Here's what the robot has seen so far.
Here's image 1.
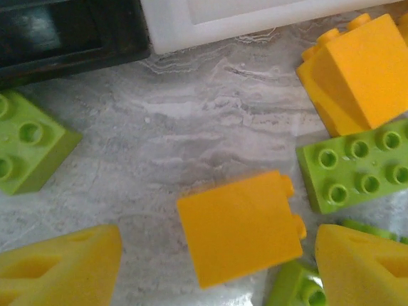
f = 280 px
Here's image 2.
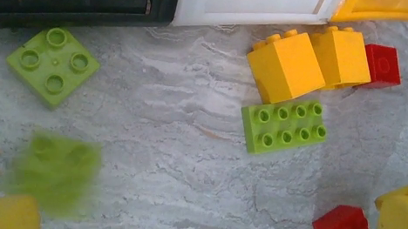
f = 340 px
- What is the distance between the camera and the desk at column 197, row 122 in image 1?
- 5.2 in.
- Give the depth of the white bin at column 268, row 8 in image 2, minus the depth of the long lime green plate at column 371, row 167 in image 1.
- 3.4 in.
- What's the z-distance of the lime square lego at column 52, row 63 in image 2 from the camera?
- 6.6 in.
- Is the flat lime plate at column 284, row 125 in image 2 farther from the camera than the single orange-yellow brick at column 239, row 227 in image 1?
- Yep.
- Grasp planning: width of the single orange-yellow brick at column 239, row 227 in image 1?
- 1.5 in.
